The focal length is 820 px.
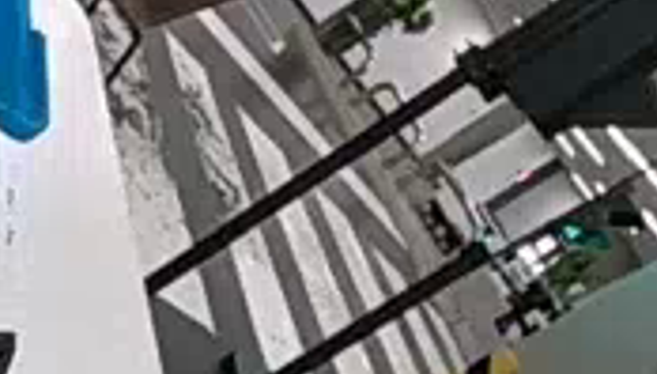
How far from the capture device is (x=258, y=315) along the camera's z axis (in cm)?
325.8

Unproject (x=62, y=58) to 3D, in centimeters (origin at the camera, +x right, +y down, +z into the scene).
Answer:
(-23.8, -11.5, 71.6)

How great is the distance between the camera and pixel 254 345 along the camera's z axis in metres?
3.029

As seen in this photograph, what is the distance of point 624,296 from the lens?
2.322 m

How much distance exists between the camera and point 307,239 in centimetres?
467.8

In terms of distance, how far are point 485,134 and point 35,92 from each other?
9690 millimetres

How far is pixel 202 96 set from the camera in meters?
4.530

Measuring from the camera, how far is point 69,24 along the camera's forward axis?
794mm

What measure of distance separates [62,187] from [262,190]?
3.961 metres

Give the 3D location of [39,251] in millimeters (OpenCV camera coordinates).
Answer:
(-182, 40, 511)

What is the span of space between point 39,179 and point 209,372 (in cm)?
209.7

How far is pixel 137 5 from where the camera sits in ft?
7.992

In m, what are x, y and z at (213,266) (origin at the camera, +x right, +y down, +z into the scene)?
(-0.441, 0.297, 3.117)

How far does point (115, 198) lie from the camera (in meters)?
0.653

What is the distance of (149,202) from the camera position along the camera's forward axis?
9.929 feet

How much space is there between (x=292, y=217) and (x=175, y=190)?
1.369m
